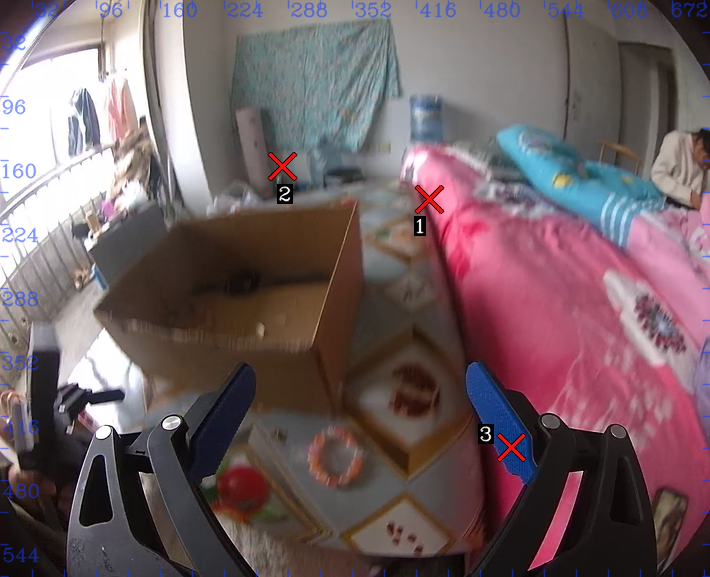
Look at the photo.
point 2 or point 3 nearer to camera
point 3
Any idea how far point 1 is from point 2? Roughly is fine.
187 cm
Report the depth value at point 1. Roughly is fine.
61 cm
